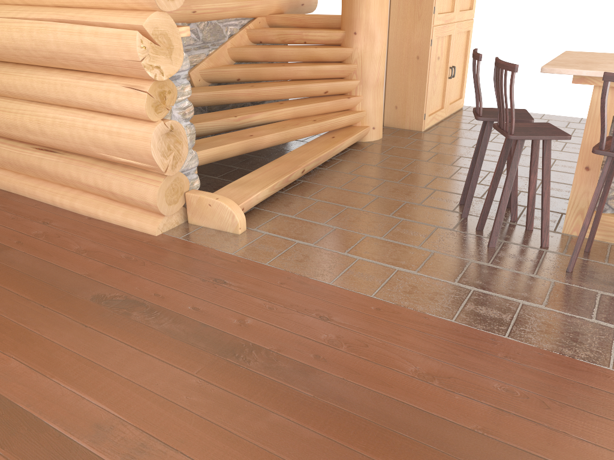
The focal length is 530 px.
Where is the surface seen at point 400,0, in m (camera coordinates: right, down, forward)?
(1.17, -2.87, 6.66)

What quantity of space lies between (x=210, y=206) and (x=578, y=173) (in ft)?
9.24

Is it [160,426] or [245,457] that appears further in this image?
[160,426]

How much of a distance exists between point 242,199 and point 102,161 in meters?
1.23

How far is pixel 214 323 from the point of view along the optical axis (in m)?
3.09

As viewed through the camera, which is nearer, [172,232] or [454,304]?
[454,304]

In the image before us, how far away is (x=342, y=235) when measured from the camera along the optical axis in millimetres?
4162

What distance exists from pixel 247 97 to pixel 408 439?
4.42m

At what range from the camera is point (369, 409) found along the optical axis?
245cm

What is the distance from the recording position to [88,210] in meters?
4.50

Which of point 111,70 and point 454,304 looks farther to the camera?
point 111,70

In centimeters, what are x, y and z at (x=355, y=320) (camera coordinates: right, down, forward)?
(29, 53, 311)

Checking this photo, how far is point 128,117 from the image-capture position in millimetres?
4002

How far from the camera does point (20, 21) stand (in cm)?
408

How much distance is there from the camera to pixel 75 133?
4.25 metres

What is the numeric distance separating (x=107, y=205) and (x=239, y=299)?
1.79 metres

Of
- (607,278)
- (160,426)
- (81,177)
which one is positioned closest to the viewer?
(160,426)

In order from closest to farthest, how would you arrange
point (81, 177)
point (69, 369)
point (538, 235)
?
point (69, 369)
point (538, 235)
point (81, 177)

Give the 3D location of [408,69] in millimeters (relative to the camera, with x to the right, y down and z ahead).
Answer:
(1315, -2095, 6919)

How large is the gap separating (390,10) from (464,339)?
517 cm

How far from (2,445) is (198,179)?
263 cm

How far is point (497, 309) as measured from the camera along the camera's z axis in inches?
126

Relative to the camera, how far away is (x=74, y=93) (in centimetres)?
413
